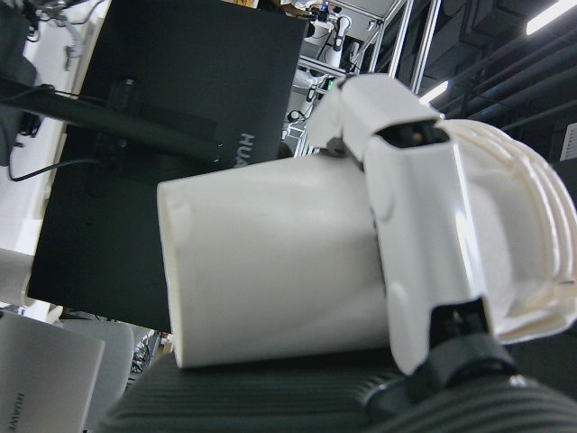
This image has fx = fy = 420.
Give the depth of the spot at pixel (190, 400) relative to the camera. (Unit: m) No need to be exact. 0.08
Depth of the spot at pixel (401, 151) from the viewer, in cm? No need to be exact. 8
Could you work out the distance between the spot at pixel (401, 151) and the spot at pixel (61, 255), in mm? 655
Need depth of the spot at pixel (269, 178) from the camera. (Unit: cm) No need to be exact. 11
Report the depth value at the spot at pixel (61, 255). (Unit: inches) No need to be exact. 25
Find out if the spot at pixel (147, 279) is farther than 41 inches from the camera No
